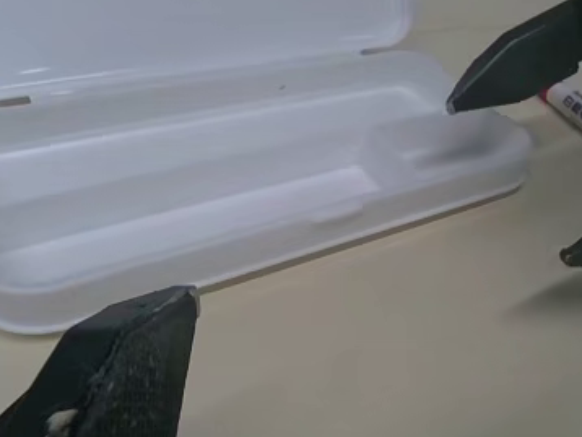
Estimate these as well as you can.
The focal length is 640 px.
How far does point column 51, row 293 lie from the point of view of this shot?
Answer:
Around 168 mm.
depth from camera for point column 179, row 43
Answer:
Around 259 mm.
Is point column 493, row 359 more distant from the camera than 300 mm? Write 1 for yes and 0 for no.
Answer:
0
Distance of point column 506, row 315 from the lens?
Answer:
Around 194 mm.
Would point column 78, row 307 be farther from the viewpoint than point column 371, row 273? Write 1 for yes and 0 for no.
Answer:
0
